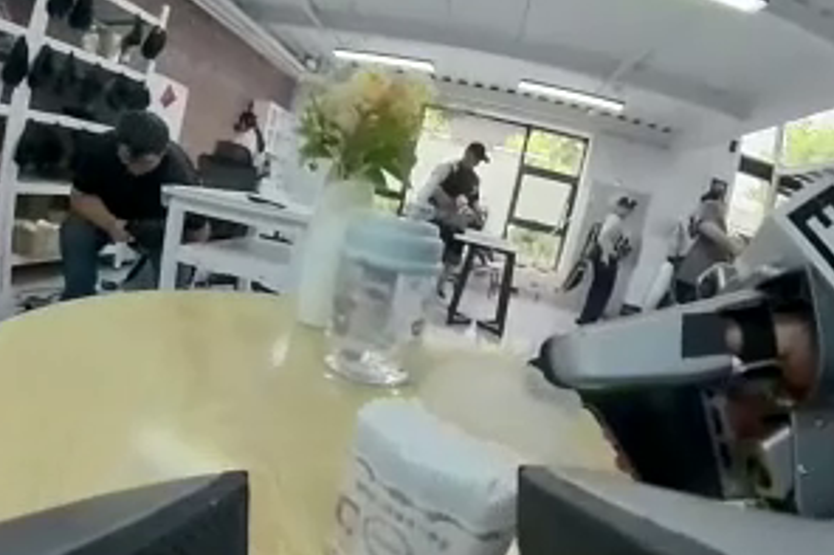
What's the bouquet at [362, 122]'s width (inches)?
4.7 inches.
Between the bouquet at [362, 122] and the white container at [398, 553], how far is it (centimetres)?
37.5 centimetres.
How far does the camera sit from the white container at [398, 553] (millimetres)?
133 millimetres.
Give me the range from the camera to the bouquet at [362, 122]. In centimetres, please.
41.2 centimetres.
